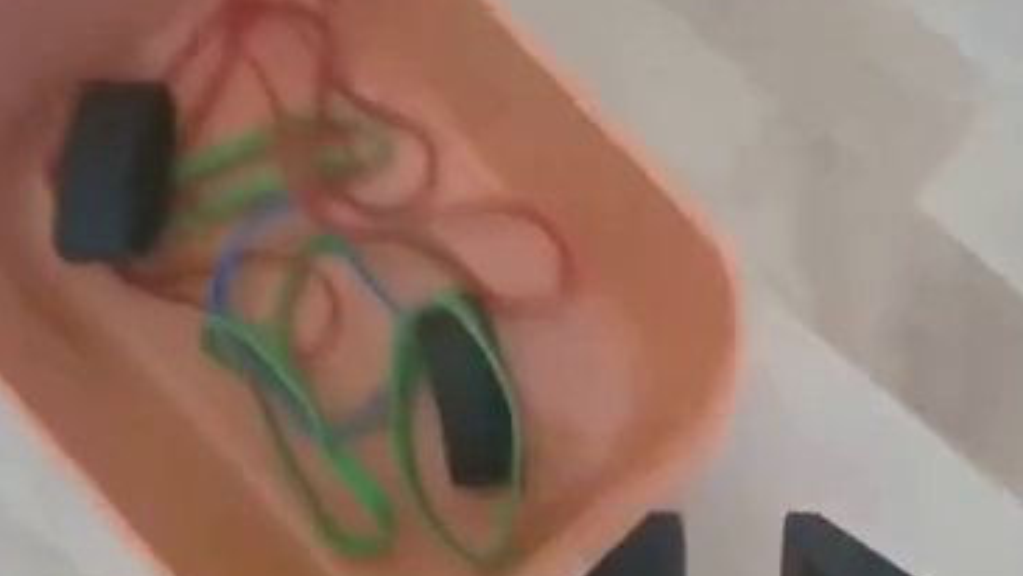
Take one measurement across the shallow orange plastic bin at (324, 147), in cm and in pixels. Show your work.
Physical size ≈ 14.2 cm
Opposite edges: (21, 410), (490, 4)
Apparent size = √((490 − 21)² + (410 − 4)²) = 620 px
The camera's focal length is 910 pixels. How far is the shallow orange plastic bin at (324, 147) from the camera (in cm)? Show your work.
Depth = focal length × physical size ÷ apparent size = 910 × 14.2 ÷ 620 = 20.8 cm
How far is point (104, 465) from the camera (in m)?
0.21
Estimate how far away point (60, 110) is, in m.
0.26
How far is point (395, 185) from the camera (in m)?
0.26
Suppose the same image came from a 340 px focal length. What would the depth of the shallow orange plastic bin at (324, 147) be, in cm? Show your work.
Depth = focal length × physical size ÷ apparent size = 340 × 14.2 ÷ 620 = 7.8 cm
